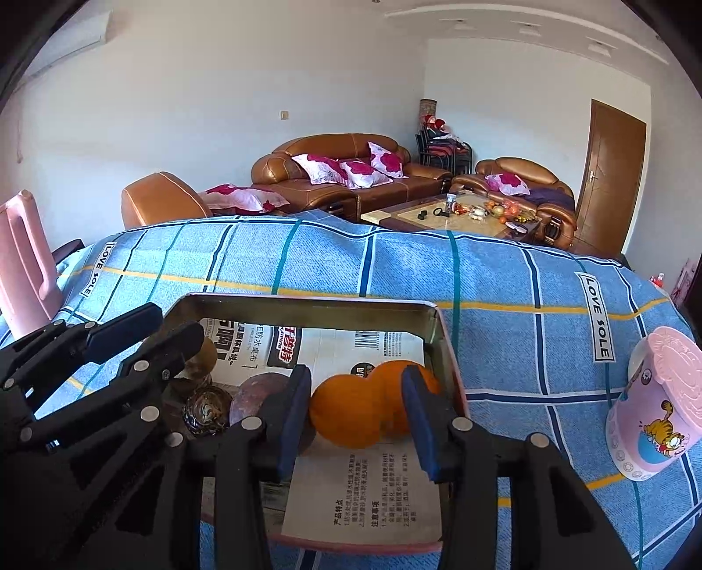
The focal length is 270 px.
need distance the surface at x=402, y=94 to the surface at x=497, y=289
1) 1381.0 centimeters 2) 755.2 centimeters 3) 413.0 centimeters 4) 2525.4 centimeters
3) 413.0 centimeters

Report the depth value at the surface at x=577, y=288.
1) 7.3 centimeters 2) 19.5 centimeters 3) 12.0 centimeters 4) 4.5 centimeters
2) 19.5 centimeters

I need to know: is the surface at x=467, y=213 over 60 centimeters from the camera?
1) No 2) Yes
2) Yes

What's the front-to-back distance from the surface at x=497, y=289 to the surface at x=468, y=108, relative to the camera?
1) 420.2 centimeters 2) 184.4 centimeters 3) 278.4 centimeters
3) 278.4 centimeters

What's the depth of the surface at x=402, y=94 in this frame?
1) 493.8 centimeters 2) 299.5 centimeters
2) 299.5 centimeters

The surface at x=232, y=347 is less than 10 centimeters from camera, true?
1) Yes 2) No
2) No

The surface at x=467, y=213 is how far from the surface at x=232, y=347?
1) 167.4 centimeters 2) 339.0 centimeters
1) 167.4 centimeters

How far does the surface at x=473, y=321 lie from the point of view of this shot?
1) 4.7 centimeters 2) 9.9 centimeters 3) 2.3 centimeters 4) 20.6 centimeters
4) 20.6 centimeters

